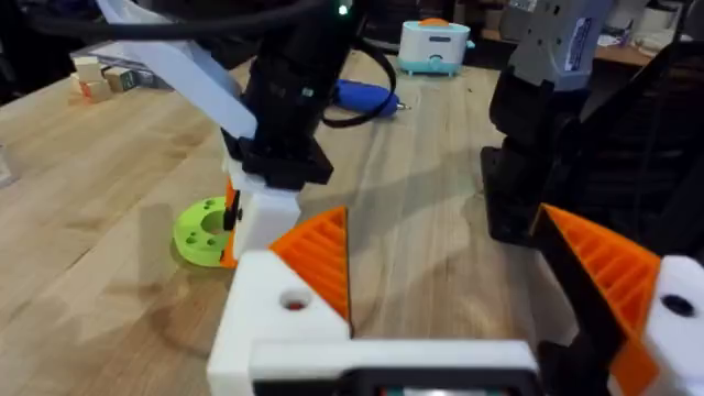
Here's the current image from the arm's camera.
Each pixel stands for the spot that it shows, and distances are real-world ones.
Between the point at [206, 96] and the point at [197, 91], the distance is 0.5 centimeters.
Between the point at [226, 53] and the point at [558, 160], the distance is 60.2 centimeters.
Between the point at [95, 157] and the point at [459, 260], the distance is 44.9 centimeters.
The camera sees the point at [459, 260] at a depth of 40.2 centimeters.
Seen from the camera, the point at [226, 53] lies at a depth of 74.4 centimeters.
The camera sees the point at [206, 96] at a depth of 23.5 centimeters.
